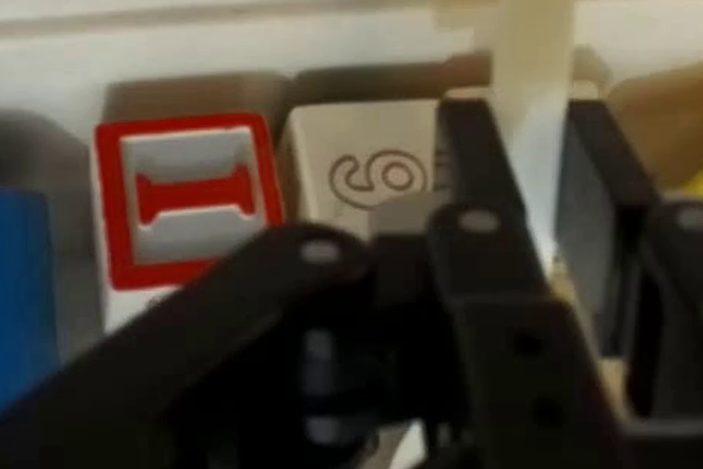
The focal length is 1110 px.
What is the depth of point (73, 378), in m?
0.101
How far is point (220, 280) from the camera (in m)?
0.116
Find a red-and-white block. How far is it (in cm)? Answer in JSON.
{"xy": [181, 167], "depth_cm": 19.1}
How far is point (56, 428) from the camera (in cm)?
9.4
